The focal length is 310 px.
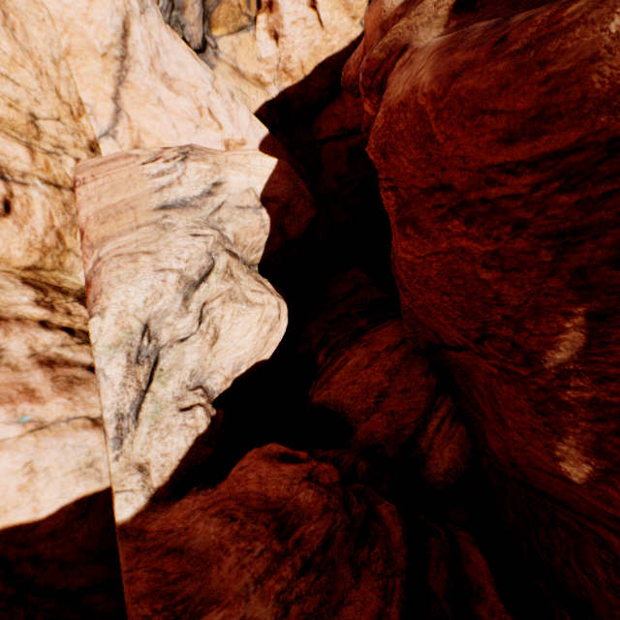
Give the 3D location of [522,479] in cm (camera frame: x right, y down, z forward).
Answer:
(479, 380, 698)

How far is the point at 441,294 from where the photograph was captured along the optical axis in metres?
6.33

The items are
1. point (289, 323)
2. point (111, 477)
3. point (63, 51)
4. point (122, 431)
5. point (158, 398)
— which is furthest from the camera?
point (289, 323)

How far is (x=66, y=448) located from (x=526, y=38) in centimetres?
985

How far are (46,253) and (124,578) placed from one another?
7.77m

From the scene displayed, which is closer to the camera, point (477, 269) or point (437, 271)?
point (477, 269)

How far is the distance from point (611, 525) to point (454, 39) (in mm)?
8710

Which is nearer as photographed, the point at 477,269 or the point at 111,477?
the point at 477,269

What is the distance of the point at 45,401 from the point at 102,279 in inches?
109

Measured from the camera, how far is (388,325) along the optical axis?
12.7 meters

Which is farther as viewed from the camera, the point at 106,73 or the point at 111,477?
the point at 106,73

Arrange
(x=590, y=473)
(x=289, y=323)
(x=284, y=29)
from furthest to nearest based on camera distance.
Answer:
(x=284, y=29), (x=289, y=323), (x=590, y=473)

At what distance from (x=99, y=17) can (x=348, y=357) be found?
13939 millimetres

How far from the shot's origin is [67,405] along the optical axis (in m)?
6.68

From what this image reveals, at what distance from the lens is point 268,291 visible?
10164mm

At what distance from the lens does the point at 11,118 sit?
791 cm

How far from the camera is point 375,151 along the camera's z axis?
7.39 metres

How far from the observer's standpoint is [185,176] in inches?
340

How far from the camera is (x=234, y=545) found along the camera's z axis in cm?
511

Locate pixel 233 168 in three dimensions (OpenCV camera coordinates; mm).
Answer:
(-2248, -4195, 9164)

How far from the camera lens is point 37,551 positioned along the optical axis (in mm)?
5352

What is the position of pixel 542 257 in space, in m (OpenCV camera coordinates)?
(3.30, -0.75, 4.41)

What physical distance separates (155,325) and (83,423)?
2.50 meters
